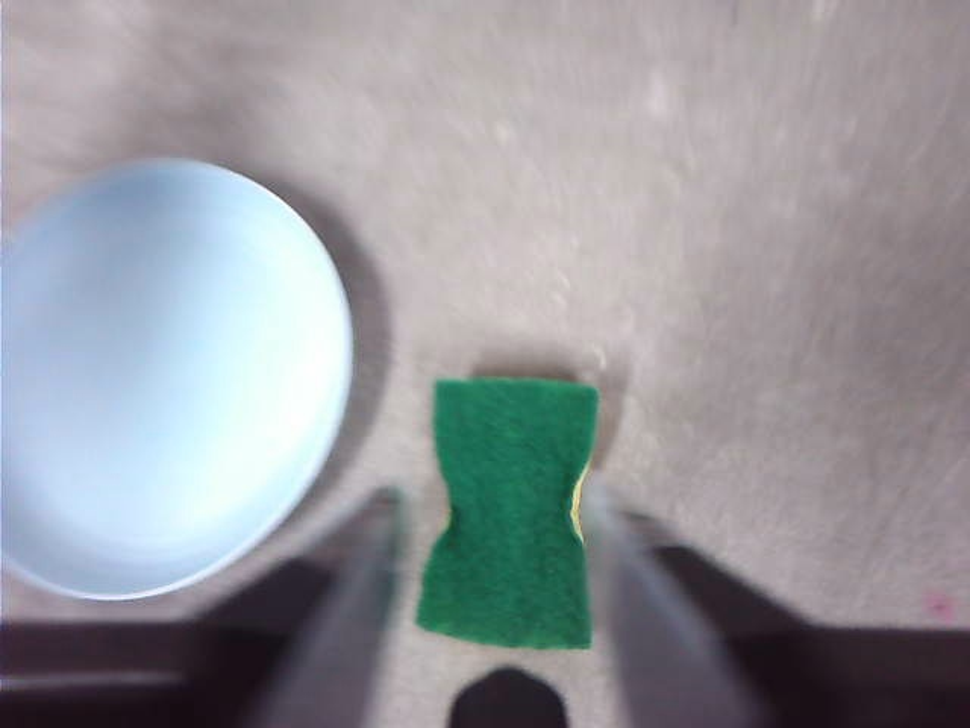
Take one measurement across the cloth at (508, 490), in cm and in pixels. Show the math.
Actual size ≈ 9.9 cm
Edge pixels: (503, 644), (512, 377)
Size in the image = √((512 − 503)² + (644 − 377)²) = 267 px
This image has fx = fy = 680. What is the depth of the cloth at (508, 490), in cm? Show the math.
Distance = focal length × actual size / size in the image = 680 × 9.9 / 267 = 25.2 cm
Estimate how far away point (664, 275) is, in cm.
30.6
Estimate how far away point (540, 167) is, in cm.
32.7
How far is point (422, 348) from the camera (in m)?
0.315
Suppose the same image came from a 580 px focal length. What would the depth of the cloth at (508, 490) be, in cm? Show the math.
Distance = focal length × actual size / size in the image = 580 × 9.9 / 267 = 21.5 cm
